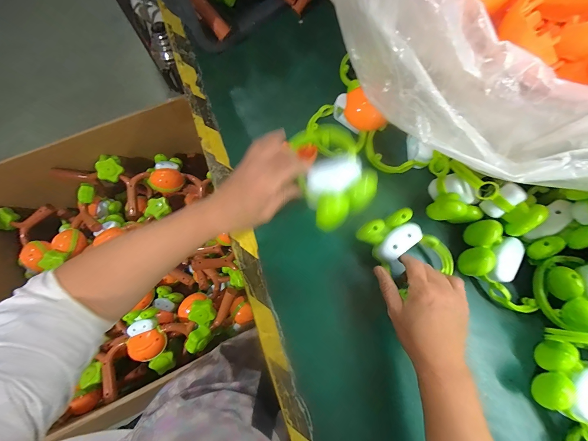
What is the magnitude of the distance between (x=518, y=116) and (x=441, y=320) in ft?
0.748

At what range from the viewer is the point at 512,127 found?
280mm

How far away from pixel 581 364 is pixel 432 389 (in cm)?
22.0

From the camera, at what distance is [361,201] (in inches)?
12.60

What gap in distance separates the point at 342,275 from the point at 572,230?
30.7 cm

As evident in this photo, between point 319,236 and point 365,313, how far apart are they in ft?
0.450

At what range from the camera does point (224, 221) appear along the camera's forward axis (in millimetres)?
315

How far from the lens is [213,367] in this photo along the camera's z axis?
45.7 centimetres

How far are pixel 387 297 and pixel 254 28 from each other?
1.857 ft

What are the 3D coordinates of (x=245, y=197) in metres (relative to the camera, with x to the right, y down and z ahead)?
(-0.054, -0.026, 0.299)

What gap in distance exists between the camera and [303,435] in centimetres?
34.2

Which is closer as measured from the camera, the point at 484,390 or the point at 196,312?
the point at 484,390

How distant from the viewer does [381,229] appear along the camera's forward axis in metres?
0.372

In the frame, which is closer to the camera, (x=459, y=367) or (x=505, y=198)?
(x=459, y=367)

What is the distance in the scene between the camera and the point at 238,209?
306mm

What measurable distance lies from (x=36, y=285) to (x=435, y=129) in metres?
0.452

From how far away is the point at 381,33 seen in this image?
0.875 ft

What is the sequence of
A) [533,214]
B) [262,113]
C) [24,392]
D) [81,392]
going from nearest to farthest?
1. [24,392]
2. [533,214]
3. [262,113]
4. [81,392]

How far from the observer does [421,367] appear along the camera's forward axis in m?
0.288

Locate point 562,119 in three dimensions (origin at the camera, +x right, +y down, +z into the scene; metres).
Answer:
(0.273, -0.103, 0.270)

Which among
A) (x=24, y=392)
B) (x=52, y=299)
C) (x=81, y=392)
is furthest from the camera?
(x=81, y=392)

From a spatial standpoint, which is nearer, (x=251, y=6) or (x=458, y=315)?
(x=458, y=315)

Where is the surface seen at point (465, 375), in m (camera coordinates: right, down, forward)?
(0.182, 0.164, 0.282)
